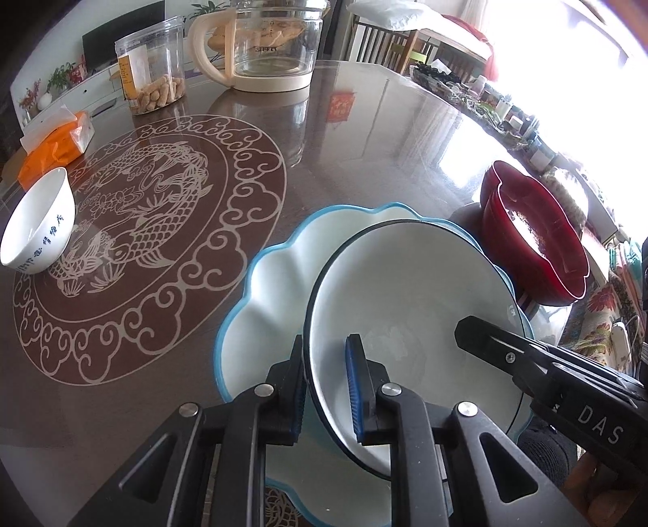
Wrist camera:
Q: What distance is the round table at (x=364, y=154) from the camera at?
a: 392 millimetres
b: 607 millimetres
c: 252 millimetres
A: c
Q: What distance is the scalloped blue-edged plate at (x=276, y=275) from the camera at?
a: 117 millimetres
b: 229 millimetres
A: a
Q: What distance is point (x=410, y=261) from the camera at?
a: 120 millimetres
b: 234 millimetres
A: a
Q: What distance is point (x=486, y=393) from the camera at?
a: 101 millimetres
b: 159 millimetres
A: a
